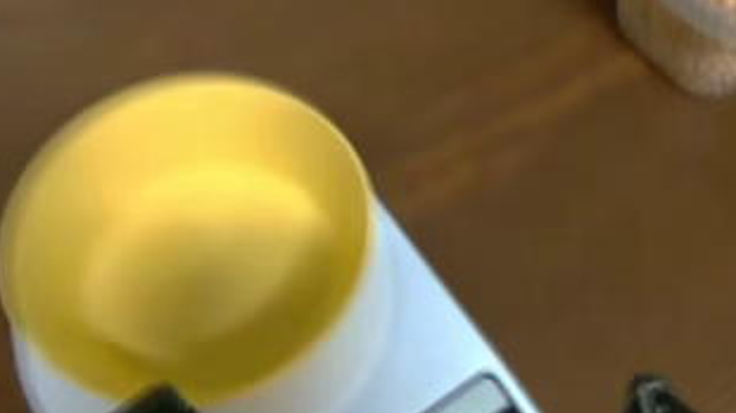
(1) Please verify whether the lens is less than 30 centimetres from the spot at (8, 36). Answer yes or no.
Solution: no
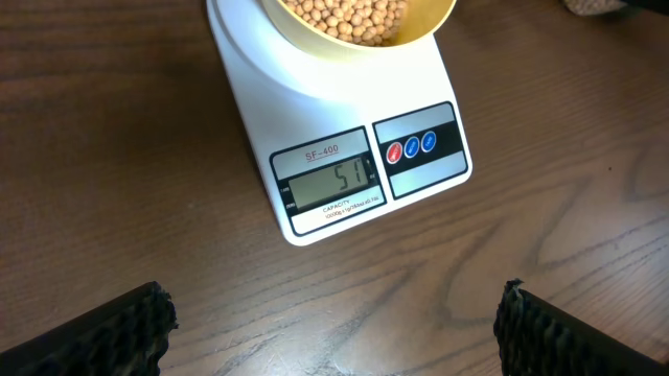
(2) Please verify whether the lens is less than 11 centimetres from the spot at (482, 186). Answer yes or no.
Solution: no
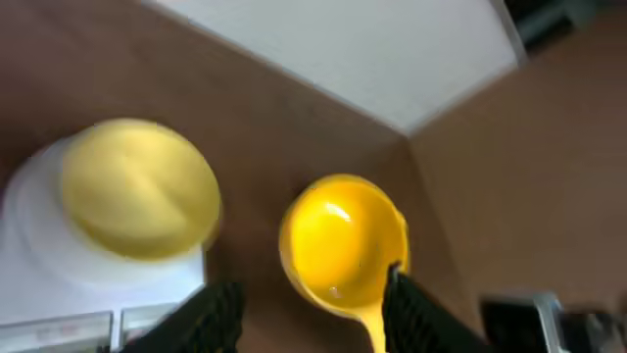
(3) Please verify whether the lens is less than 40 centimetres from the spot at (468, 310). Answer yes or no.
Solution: no
